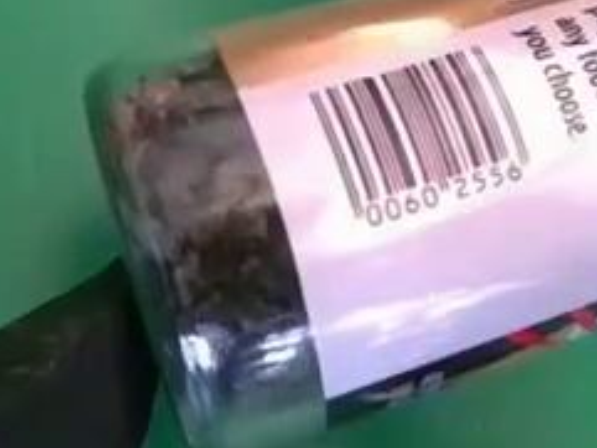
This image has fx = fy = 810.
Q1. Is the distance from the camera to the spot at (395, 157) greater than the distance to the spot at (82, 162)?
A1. no

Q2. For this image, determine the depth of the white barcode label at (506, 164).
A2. roughly 9.2 centimeters

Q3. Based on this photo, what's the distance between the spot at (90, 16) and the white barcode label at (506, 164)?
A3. roughly 10.5 centimeters

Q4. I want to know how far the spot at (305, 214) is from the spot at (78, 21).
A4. roughly 9.6 centimeters

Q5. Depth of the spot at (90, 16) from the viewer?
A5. roughly 16.4 centimeters

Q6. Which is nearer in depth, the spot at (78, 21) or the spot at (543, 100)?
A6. the spot at (543, 100)

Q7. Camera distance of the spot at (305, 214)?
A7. roughly 8.8 centimeters

